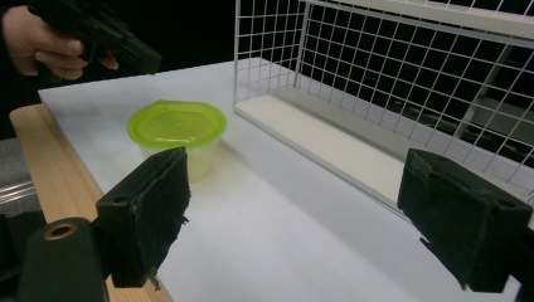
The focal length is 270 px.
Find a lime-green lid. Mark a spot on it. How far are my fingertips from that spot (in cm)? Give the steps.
Where the fingertips would meet: at (288, 166), depth ≈ 11.2 cm
Lime-green lid: at (171, 123), depth ≈ 30.2 cm
Forward = object depth - fingertip depth = 30.2 - 11.2 = 19.0 cm
Right of the fingertips ≈ -11.3 cm
Down from the fingertips ≈ -3.6 cm
Straight-line distance = √(forward² + right² + down²) = √(19.0² + (-11.3)² + (-3.6)²) = 22.4 cm
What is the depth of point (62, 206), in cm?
28.5
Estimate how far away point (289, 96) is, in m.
0.505
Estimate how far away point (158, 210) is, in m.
0.072
